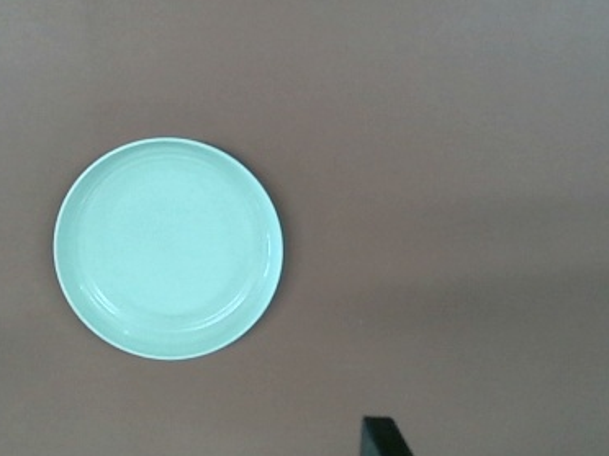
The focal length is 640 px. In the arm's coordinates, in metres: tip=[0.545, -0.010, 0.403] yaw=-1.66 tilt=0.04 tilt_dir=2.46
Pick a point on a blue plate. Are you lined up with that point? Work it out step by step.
Blue plate: pixel (169, 239)
Where the gripper would land: (216, 199)
Gap right in the image ≈ -0.042 m
Gap up in the image ≈ -0.036 m
Image right, in the arm's axes = (cos(yaw), sin(yaw)) = (cos(-1.66), sin(-1.66)) = (-0.089, -0.996)
Image up, in the arm's axes = (-sin(yaw), cos(yaw)) = (0.996, -0.089)
Move = gap right × image right + gap up × image up = -0.042 × (-0.089, -0.996) + (-0.036) × (0.996, -0.089) = (-0.032, 0.045) m
Goal = tip + move = (0.545, -0.010) + (-0.032, 0.045) = (0.513, 0.035) m
Distance to move = √((-0.032)² + 0.045²) = 0.055 m
Lined up (within 0.02 m)? 0.055 ≥ 0.02, so no
